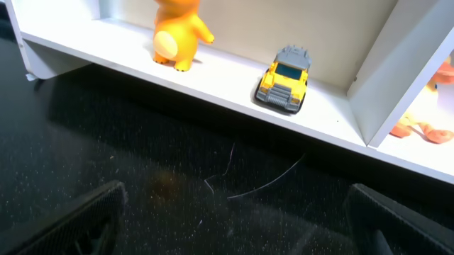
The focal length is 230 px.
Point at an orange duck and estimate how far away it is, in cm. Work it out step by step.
Pixel: (179, 35)
Edges: (153, 35), (213, 35)
Apparent size = 213 - 153 = 60 px
True size ≈ 8.5 cm
Distance from the camera = focal length × true size / apparent size = 230 × 8.5 / 60 = 32.6 cm
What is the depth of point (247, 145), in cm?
38.9
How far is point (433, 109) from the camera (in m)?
0.323
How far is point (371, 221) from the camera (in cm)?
8.1
